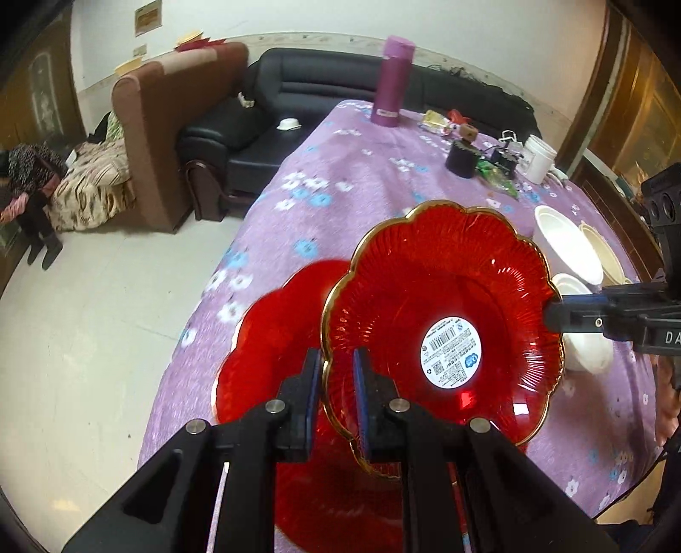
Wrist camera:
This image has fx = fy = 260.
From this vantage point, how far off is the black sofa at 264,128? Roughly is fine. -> About 1.17 m.
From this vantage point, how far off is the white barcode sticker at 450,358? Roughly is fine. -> About 0.15 m.
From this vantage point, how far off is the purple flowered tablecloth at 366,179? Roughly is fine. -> About 0.32 m.
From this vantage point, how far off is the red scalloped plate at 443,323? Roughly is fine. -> About 0.15 m.
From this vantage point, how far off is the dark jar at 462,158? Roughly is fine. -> About 0.38 m.
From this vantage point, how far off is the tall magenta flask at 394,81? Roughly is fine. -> About 0.41 m.
